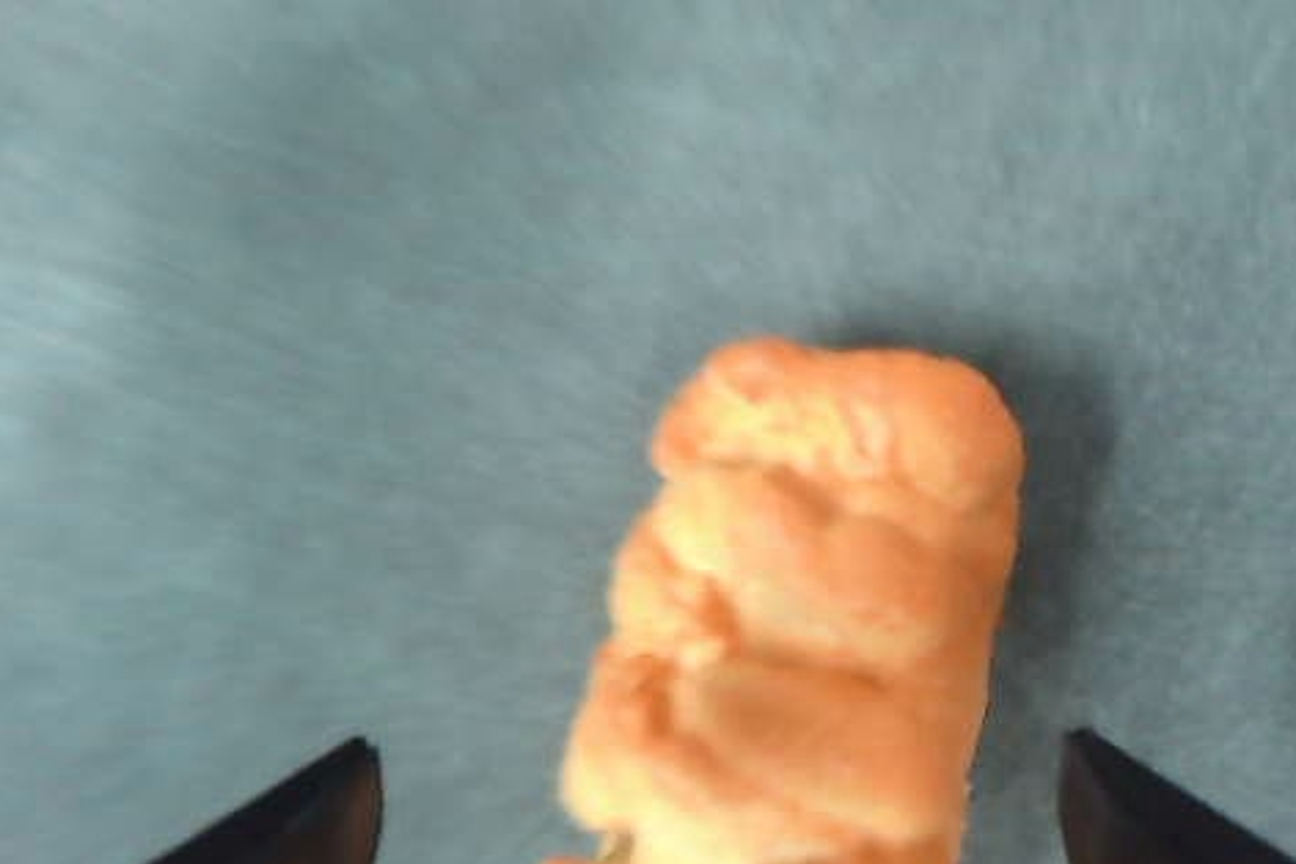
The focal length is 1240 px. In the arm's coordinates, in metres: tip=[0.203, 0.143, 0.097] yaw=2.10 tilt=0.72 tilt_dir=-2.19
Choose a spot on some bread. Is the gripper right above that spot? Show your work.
Bread: pixel (780, 716)
Going straight down, the gripper lands at: (812, 785)
Error right in the image ≈ -0.004 m
Error up in the image ≈ 0.008 m
Image right, in the arm's axes = (cos(yaw), sin(yaw)) = (cos(2.10), sin(2.10)) = (-0.505, 0.863)
Image up, in the arm's axes = (-sin(yaw), cos(yaw)) = (-0.863, -0.505)
Move = error right × image right + error up × image up = -0.004 × (-0.505, 0.863) + 0.008 × (-0.863, -0.505) = (-0.005, -0.007) m
New position = tip + move = (0.203, 0.143) + (-0.005, -0.007) = (0.198, 0.136) m
Length of the move = √((-0.005)² + (-0.007)²) = 0.009 m
Lined up (within 0.02 m)? 0.009 < 0.02, so yes
